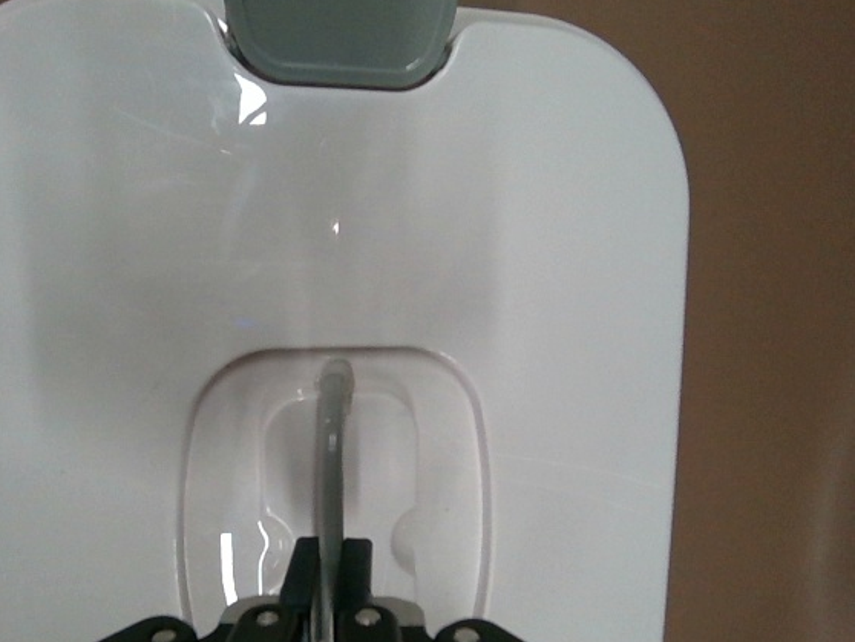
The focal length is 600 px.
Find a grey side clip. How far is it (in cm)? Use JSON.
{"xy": [383, 42], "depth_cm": 16.5}
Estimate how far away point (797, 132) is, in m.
0.386
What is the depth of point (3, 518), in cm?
17.3
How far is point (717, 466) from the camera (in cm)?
43.5
